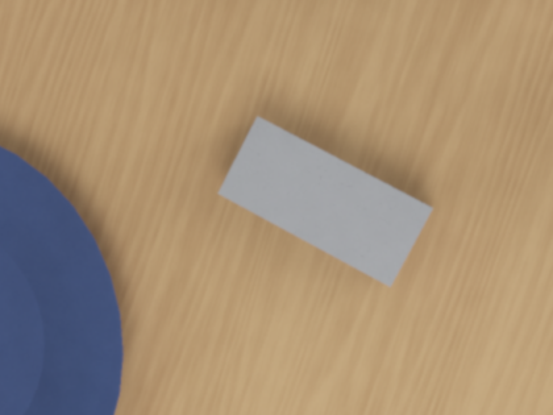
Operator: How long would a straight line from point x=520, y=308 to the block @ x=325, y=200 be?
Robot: 10.5 cm
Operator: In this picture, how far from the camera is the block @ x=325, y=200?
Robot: 37.5 cm
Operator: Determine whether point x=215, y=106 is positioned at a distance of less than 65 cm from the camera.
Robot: yes
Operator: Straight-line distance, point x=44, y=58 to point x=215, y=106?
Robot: 9.4 cm
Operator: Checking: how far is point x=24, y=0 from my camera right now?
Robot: 42.9 cm
